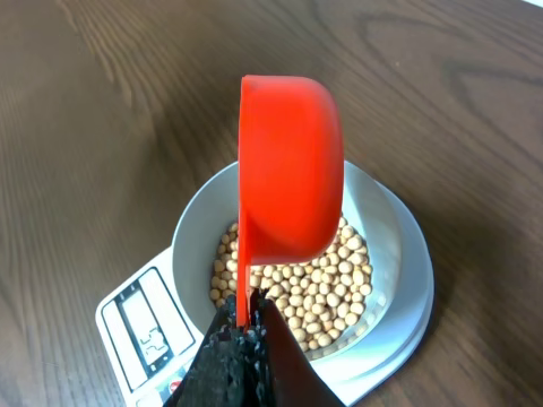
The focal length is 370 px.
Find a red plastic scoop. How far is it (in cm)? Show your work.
Pixel: (291, 139)
Edge pixels: (239, 201), (341, 202)
Span in pixels = √((341 − 239)² + (202 − 201)²) = 102 px
Actual span ≈ 2.8 cm
Depth = focal length × actual span ÷ span in pixels = 370 × 2.8 ÷ 102 = 10.2 cm
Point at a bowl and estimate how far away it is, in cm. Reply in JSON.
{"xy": [210, 210], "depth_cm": 22.5}
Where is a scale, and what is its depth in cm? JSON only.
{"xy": [151, 335], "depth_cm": 25.1}
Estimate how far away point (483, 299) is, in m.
0.224
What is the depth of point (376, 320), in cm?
15.8
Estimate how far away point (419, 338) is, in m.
0.206
